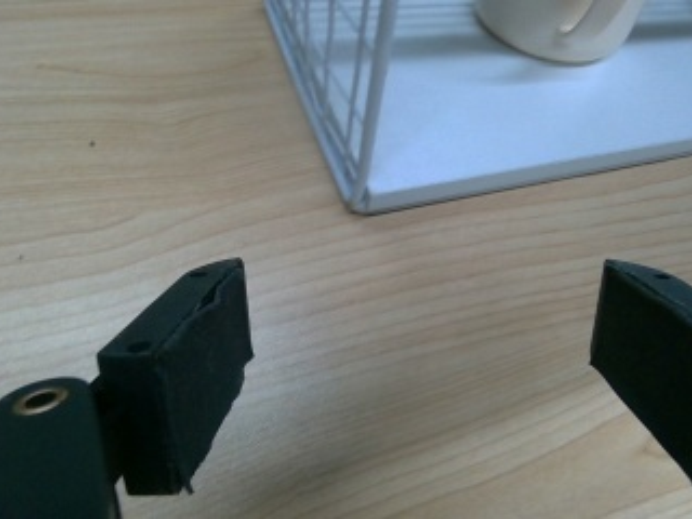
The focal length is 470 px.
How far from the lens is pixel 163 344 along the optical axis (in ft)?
0.222

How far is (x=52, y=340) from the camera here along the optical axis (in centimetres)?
14.6

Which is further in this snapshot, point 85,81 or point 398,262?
point 85,81

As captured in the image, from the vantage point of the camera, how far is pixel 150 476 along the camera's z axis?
69mm

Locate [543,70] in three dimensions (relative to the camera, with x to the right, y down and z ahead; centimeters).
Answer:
(9.9, -9.5, 22.8)

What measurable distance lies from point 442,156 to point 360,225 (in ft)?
0.143

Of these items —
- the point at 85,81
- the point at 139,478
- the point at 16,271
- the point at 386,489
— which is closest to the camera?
the point at 139,478

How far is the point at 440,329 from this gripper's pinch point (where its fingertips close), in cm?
5.3

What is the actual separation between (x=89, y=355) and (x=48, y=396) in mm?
88

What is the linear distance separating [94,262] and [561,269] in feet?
0.557

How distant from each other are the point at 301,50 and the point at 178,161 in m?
0.080

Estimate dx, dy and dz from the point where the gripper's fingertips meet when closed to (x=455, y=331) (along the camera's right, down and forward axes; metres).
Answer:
(0.021, 0.017, 0.048)

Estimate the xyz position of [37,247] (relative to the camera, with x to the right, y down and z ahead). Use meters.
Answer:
(-0.103, -0.004, 0.163)

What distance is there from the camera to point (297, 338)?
6.05 inches

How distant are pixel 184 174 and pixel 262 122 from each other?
0.043m

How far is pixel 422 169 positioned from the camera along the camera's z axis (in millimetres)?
180

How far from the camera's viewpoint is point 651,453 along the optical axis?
0.467 feet

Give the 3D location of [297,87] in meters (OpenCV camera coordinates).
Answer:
(-0.022, -0.080, 0.220)

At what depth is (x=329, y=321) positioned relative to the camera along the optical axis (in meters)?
0.158

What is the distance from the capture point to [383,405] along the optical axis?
0.472 ft

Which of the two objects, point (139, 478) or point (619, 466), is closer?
point (139, 478)

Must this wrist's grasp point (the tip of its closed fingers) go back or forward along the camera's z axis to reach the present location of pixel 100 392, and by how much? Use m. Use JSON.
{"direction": "back", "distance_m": 0.046}

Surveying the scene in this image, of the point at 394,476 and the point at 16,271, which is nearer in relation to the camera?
the point at 394,476

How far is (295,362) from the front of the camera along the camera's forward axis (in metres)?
0.149

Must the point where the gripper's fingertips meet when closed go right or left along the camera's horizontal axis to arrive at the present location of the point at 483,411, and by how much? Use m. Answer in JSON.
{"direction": "right", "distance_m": 0.027}

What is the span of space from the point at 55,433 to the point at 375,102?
0.115 meters

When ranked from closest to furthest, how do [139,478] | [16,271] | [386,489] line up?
[139,478] → [386,489] → [16,271]
